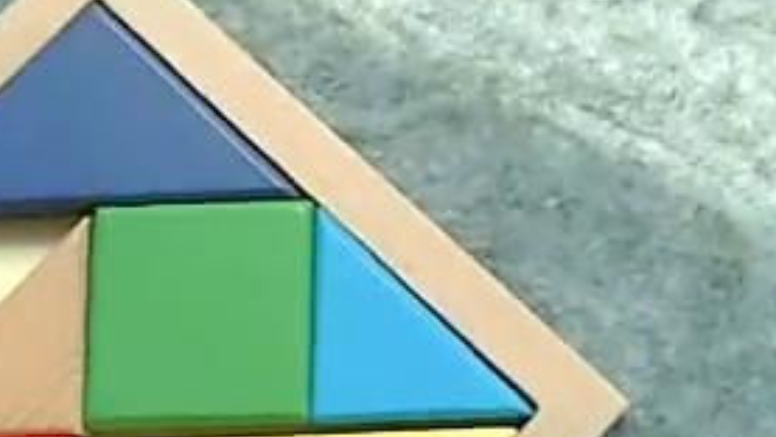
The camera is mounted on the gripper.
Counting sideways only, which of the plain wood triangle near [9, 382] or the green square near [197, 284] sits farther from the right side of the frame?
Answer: the plain wood triangle
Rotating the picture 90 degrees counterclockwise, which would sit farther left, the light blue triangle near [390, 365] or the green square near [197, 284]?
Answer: the green square
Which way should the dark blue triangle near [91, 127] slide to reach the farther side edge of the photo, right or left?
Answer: right
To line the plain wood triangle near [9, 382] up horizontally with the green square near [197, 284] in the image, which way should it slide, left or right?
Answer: right
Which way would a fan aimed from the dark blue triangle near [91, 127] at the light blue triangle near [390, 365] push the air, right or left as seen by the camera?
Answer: right
